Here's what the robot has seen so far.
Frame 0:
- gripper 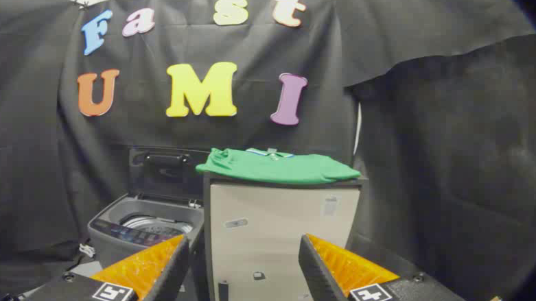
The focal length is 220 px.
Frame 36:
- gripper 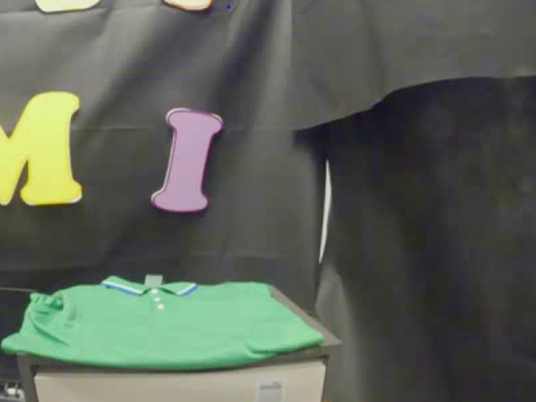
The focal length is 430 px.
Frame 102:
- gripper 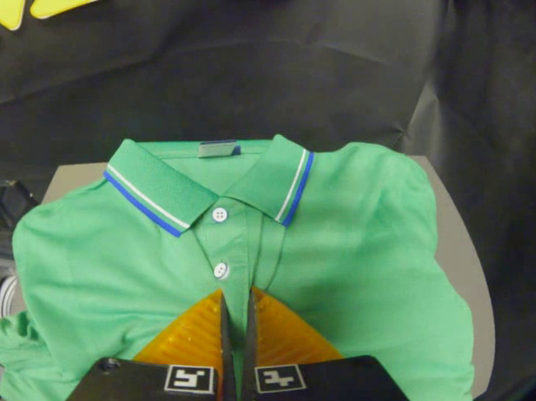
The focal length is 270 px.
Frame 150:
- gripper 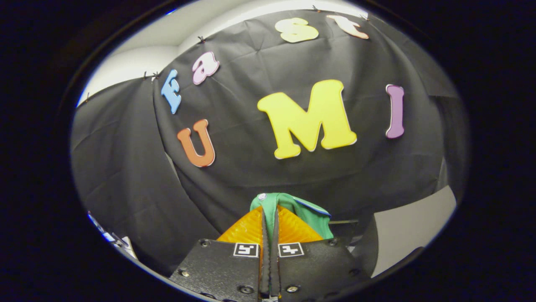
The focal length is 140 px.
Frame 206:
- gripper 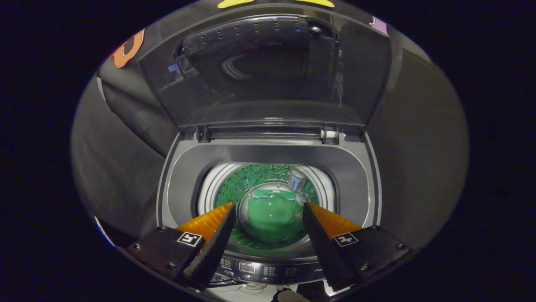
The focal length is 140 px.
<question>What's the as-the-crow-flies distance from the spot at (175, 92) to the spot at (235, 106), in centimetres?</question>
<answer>11.4 cm.</answer>
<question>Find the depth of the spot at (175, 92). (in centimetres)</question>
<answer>15.9 cm.</answer>
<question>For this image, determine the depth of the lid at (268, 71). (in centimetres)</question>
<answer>14.1 cm.</answer>
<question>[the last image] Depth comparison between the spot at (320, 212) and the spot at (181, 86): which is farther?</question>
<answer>The spot at (181, 86).</answer>
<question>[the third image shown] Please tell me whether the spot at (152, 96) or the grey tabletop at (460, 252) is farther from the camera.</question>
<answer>The spot at (152, 96).</answer>
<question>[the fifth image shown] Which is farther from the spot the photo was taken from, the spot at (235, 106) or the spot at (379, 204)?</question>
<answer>The spot at (235, 106).</answer>
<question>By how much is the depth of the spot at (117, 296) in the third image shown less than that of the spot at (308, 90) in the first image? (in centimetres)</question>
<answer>97.7 cm.</answer>
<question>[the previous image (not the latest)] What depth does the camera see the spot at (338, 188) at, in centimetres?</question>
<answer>59.0 cm.</answer>
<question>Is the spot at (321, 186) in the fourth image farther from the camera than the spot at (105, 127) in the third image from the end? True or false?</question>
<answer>True.</answer>
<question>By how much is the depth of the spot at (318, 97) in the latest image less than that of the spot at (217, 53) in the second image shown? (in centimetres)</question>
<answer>91.3 cm.</answer>
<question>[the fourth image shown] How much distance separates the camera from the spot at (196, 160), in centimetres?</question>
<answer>76.3 cm.</answer>
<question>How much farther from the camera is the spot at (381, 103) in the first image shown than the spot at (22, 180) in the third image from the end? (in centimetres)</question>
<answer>27.9 cm.</answer>
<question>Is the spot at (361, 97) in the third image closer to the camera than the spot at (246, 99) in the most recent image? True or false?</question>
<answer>False.</answer>
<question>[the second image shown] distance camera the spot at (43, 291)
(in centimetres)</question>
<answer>96.4 cm.</answer>
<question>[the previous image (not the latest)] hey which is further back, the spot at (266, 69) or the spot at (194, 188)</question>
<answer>The spot at (194, 188).</answer>
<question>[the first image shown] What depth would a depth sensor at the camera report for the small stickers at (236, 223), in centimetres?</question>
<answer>49.1 cm.</answer>
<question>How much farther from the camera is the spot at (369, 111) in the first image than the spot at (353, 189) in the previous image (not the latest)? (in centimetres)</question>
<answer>35.6 cm.</answer>
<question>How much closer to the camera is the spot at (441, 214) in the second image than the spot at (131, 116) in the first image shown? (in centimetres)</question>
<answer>30.9 cm.</answer>
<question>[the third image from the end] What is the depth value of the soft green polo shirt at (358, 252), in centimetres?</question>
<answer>15.1 cm.</answer>
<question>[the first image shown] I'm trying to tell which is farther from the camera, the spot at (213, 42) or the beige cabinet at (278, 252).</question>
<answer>The spot at (213, 42).</answer>
